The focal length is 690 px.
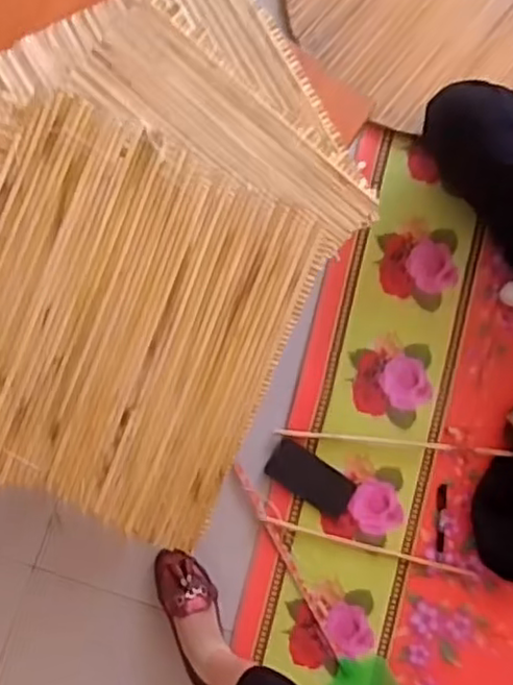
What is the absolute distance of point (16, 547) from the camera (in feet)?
3.80

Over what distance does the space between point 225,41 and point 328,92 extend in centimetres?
17.9

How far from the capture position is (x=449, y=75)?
1451 millimetres

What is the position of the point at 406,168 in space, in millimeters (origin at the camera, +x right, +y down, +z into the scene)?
(278, -328, 1391)

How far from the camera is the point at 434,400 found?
1.36 metres

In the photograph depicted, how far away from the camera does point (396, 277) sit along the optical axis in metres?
1.38

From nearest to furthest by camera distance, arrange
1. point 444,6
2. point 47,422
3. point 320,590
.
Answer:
point 47,422
point 320,590
point 444,6

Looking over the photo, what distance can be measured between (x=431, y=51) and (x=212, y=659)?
1.22 m

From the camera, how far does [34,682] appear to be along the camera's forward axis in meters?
1.15

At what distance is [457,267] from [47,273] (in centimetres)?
82.4

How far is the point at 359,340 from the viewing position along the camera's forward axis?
1.34 m

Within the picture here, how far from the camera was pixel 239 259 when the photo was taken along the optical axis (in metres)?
0.97

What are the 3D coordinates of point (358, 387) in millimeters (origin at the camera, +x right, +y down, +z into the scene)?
(186, 88, 1331)

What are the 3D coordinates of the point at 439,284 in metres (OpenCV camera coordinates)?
(0.343, -0.107, 1.389)

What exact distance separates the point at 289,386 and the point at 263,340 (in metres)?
0.34

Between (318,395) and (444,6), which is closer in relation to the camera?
(318,395)

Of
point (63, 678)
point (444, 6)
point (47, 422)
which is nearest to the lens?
point (47, 422)

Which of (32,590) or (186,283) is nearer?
(186,283)

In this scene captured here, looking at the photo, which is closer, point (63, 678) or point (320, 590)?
point (63, 678)

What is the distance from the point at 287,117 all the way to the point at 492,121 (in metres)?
0.39

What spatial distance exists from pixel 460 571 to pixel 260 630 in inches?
15.62

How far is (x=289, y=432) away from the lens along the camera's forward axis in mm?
1294

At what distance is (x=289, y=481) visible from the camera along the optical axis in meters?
1.28
